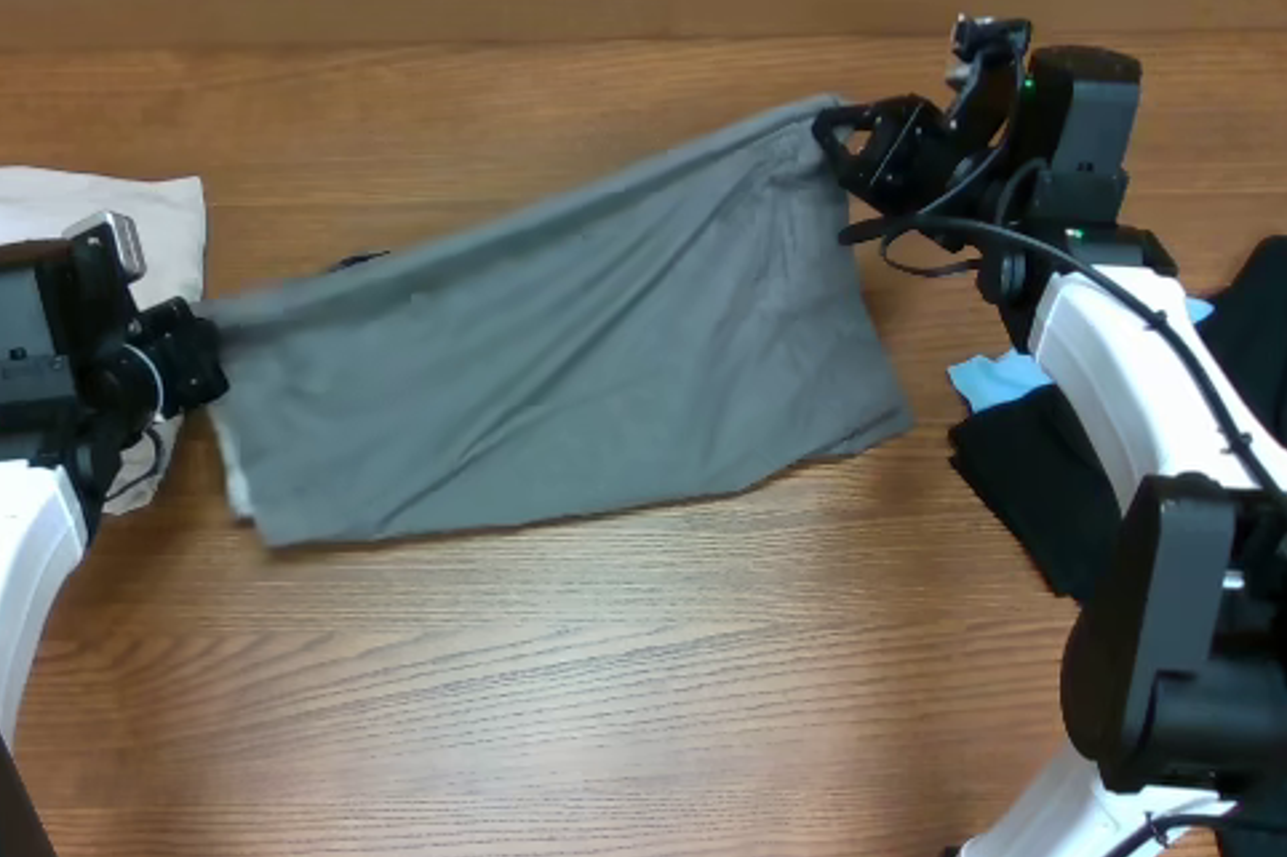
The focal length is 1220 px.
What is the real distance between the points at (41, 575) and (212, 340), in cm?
31.6
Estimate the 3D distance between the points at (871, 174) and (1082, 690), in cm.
36.0
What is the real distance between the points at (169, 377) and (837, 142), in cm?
46.9
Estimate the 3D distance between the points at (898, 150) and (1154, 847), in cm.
41.9
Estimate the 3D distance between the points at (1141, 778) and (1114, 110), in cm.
35.1
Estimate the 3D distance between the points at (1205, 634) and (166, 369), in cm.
56.6
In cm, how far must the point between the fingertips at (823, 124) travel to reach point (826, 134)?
1.5
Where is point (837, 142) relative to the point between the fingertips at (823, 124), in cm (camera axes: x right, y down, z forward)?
0.3, 1.8, -2.1
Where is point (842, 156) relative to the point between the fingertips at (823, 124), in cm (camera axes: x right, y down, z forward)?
0.4, 3.0, -3.0
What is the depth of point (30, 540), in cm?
54.4
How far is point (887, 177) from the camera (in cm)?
76.0
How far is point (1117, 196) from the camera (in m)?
0.670
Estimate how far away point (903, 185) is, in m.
0.768
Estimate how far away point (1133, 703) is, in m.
0.481
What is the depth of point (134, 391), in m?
0.714
